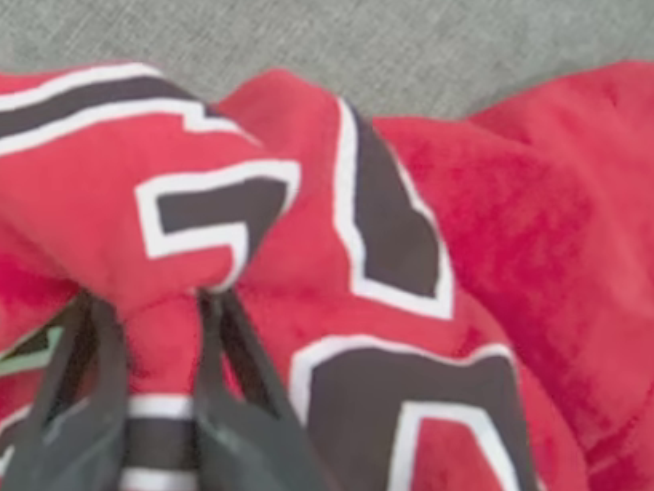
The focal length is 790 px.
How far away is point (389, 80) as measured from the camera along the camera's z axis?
8.34 inches

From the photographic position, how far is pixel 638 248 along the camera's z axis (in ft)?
0.634

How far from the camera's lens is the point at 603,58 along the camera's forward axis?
0.233 meters

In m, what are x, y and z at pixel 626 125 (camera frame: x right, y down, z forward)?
(0.069, -0.029, 0.202)

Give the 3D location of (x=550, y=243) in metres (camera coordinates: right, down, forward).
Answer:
(0.048, -0.001, 0.187)

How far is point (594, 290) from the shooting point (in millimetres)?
188

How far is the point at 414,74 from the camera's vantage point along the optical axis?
0.214 m

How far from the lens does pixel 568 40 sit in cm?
23.0

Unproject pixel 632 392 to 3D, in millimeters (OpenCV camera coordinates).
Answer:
(65, 32, 192)

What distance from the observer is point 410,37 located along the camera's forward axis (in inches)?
8.46

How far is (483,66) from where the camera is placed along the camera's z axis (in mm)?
221

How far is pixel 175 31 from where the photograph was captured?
19.6 centimetres
